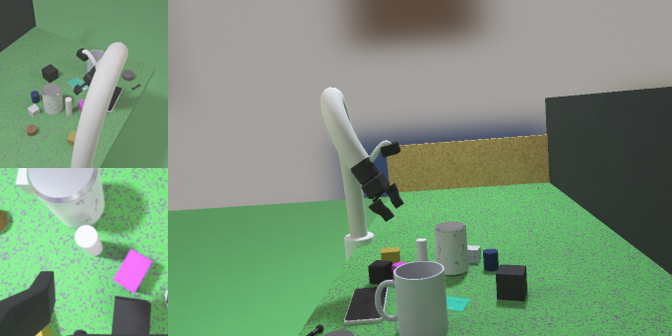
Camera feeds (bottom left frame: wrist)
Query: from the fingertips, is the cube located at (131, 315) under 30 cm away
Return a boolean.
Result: true
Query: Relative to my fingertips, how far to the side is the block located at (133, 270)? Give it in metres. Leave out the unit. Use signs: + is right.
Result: +0.037
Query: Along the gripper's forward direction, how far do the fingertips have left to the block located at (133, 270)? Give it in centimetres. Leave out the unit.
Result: 10.3
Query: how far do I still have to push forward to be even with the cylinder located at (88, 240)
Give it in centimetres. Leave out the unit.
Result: 8.7
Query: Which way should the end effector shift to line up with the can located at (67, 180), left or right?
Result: left
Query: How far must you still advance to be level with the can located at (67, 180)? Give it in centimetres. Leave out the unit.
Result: 9.3
